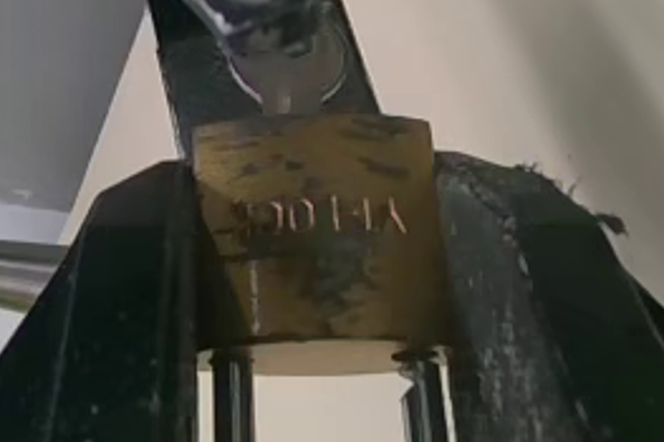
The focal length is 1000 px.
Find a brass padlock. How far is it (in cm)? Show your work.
Location: (321, 271)
Edge pixels: (214, 245), (444, 241)
Span in the image = sqrt((444 - 214)^2 + (245 - 241)^2) = 230 px
True span: about 2.1 cm
Distance = focal length * true span / span in the image = 1000 * 2.1 / 230 = 9.1 cm
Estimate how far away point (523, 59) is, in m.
0.227
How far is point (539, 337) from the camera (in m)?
0.068
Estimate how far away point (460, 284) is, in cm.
8.6
